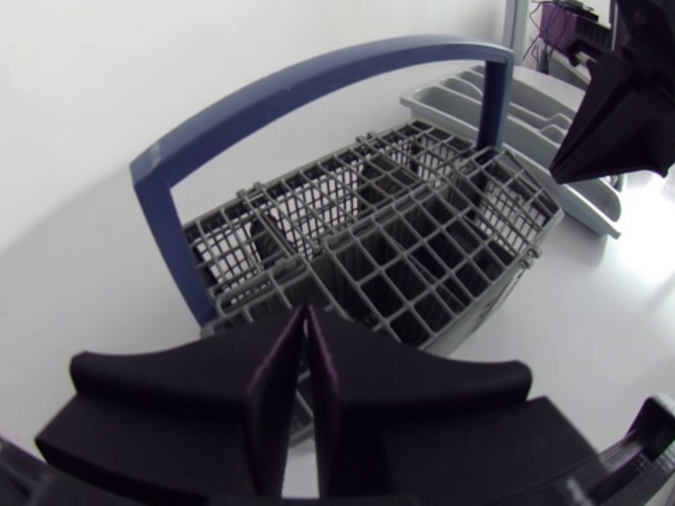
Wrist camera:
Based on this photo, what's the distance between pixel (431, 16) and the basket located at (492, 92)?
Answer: 0.821 m
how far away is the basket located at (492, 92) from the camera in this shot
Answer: 0.169 m
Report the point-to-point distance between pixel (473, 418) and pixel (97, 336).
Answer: 0.357 m
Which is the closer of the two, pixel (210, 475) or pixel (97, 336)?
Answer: pixel (210, 475)
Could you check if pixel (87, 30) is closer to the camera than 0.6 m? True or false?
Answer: true
